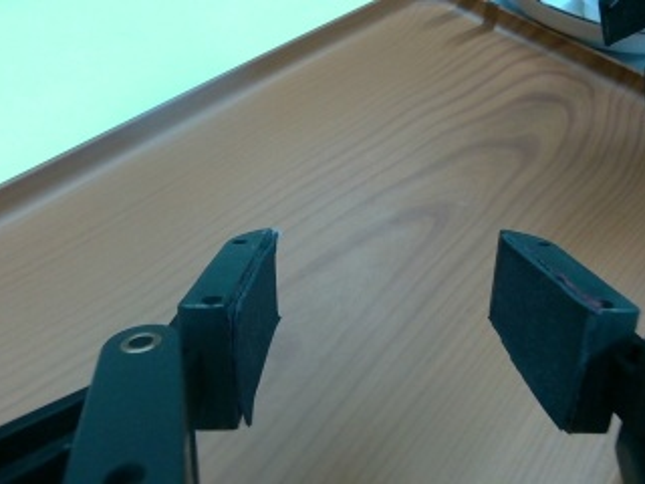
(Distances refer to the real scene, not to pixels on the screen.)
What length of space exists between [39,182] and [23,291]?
5.7 cm

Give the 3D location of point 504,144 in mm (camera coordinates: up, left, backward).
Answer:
(54, -102, -238)

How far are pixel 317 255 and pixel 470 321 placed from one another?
0.235ft

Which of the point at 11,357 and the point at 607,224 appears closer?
the point at 11,357

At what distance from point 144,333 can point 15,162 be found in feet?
0.681

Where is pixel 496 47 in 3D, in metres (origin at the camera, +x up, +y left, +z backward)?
(0.132, -0.118, -0.290)

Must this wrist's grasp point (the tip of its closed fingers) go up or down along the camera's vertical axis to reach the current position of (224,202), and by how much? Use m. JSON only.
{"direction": "up", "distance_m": 0.026}

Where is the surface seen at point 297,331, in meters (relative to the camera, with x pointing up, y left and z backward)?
(-0.036, 0.010, -0.176)

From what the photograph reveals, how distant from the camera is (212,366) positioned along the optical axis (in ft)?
0.247

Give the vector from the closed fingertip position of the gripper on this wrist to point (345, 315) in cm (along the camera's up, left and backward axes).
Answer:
(-2.3, 0.5, -6.8)

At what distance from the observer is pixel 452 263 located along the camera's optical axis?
19.5 cm

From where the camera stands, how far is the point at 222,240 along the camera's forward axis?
20.1 cm

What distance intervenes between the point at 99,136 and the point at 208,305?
0.625ft

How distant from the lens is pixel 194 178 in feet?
0.728

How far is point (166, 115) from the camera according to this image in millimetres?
239

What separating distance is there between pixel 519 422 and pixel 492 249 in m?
0.076

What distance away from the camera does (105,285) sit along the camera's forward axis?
188mm

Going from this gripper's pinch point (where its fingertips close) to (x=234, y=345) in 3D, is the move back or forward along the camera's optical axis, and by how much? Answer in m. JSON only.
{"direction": "back", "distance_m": 0.038}

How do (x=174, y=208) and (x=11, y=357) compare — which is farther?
(x=174, y=208)

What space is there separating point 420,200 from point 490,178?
1.65 inches

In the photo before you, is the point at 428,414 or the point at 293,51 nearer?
the point at 428,414

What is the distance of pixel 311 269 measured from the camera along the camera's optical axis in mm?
193

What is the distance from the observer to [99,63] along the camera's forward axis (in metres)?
0.277

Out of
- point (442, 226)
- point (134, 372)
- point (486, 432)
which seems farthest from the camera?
point (442, 226)

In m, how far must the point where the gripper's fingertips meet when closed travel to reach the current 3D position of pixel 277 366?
0.076

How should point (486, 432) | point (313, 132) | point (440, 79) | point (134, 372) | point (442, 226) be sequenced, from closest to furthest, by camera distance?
point (134, 372)
point (486, 432)
point (442, 226)
point (313, 132)
point (440, 79)

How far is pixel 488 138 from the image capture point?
241 mm
